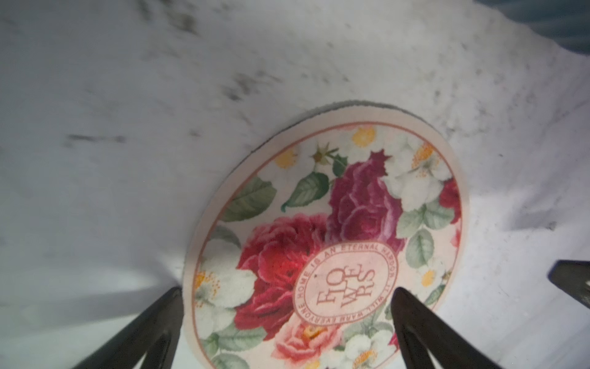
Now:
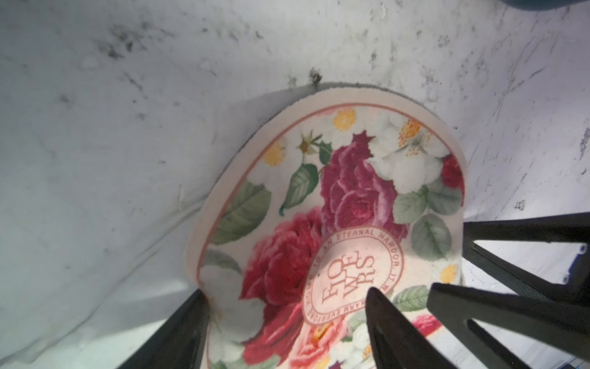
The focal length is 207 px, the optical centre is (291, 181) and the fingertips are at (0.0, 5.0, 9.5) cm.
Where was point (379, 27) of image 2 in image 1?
[445, 68]
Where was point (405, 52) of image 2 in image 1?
[465, 89]
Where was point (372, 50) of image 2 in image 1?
[436, 88]
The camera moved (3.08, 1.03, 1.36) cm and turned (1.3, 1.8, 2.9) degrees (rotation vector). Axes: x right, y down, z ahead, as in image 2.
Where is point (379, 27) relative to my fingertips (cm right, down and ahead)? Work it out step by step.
In image 1: (445, 68)
Lens distortion: small
Without the rotation = (445, 68) rotated by (-1.3, -1.8, -2.9) degrees = (428, 69)
Disparity in x = 428 - 379 = 49 px
Pixels from centre = 428 - 291 = 137 px
Depth = (focal length * move right - pixels from centre * move ahead) / disparity = (207 * 3.08 - 137 * 1.36) / 49 = (637.56 - 186.32) / 49 = 451.24 / 49 = 9.2 cm
Right of the camera ≈ 3.9 cm
Down from the camera ≈ -6.5 cm
From the fingertips = (right, down, depth) - fingertips = (3.9, -6.5, 9.2) - (0.0, 5.0, 9.5) = (3.9, -11.5, -0.3) cm
Between the fingers? no
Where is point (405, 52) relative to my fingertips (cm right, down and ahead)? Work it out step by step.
In image 1: (465, 89)
Lens distortion: small
Without the rotation = (465, 89) rotated by (-1.3, -1.8, -2.9) degrees = (448, 89)
Disparity in x = 448 - 405 = 43 px
Pixels from centre = 448 - 291 = 157 px
Depth = (focal length * move right - pixels from centre * move ahead) / disparity = (207 * 3.08 - 157 * 1.36) / 43 = (637.56 - 213.52) / 43 = 424.04 / 43 = 9.9 cm
Right of the camera ≈ 5.5 cm
Down from the camera ≈ -5.8 cm
From the fingertips = (right, down, depth) - fingertips = (5.5, -5.8, 9.9) - (0.0, 5.0, 9.5) = (5.5, -10.8, 0.4) cm
Between the fingers? no
